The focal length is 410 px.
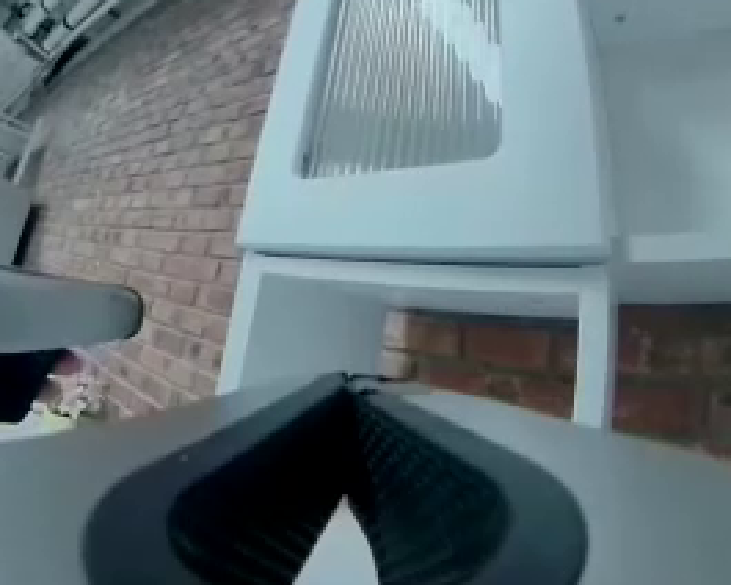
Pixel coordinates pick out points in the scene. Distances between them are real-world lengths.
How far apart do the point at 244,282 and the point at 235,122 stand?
750 millimetres

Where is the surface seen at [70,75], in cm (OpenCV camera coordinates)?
(-206.9, -137.5, 220.1)

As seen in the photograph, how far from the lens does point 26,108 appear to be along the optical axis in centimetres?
295.9

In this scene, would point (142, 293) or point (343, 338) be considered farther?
point (142, 293)

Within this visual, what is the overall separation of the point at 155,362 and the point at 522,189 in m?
0.974

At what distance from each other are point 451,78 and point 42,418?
49.08 inches

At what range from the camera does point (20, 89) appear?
2.754 meters

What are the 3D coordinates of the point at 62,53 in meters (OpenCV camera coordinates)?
(-2.270, -1.617, 2.261)

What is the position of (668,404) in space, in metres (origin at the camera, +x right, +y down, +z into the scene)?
(0.339, 0.144, 0.434)

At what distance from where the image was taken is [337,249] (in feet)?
1.003

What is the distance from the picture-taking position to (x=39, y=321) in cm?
14.5

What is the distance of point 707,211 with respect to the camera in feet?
1.221

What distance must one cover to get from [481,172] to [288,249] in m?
0.172

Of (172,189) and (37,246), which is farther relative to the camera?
(37,246)

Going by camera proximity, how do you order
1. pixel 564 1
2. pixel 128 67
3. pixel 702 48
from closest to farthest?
pixel 564 1, pixel 702 48, pixel 128 67

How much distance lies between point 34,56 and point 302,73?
10.617 feet

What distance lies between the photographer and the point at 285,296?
39.7 centimetres

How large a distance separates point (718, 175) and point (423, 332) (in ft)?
1.378

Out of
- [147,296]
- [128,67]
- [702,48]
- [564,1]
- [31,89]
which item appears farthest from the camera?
[31,89]

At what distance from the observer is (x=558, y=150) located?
21.6cm

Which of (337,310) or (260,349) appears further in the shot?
(337,310)

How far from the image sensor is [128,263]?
1.126 m

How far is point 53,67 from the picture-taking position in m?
2.435
